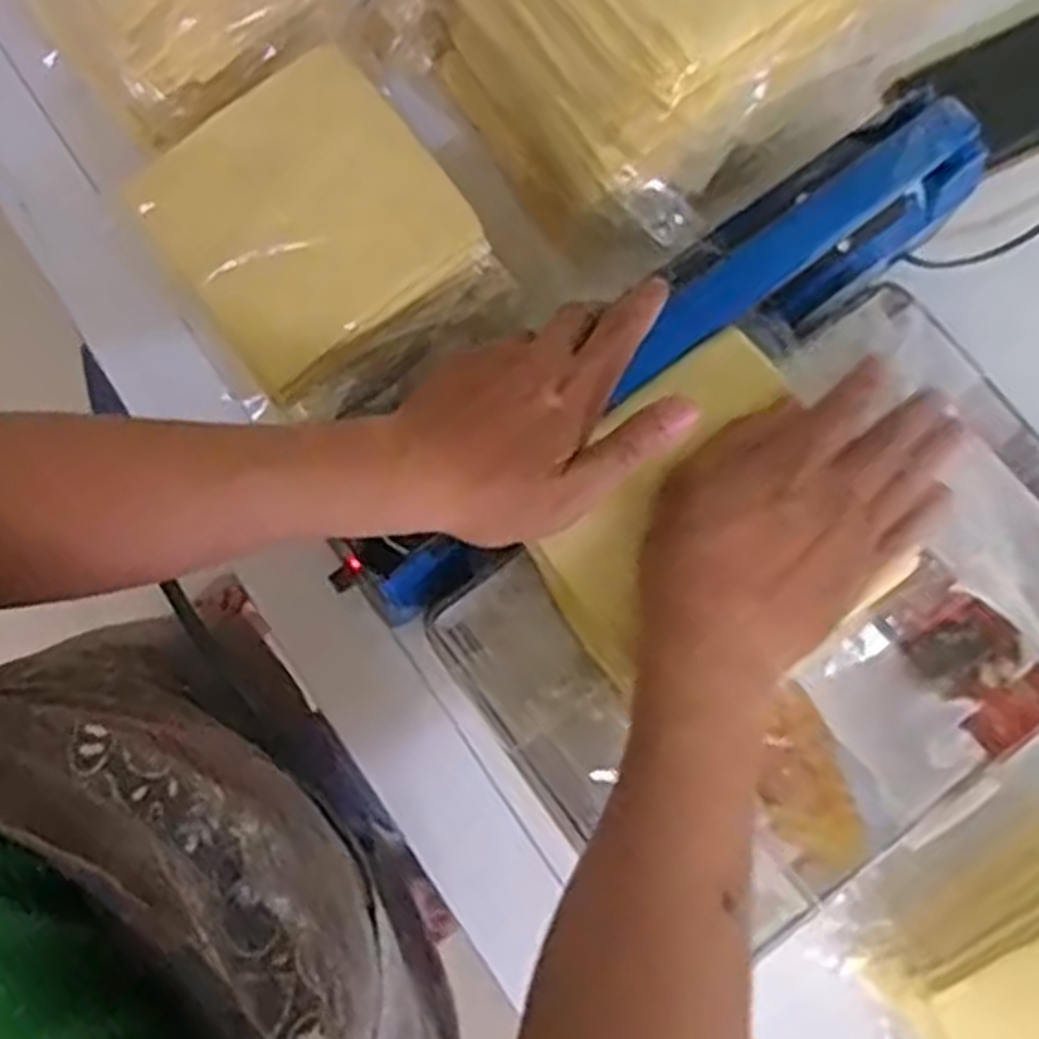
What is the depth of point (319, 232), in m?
0.508
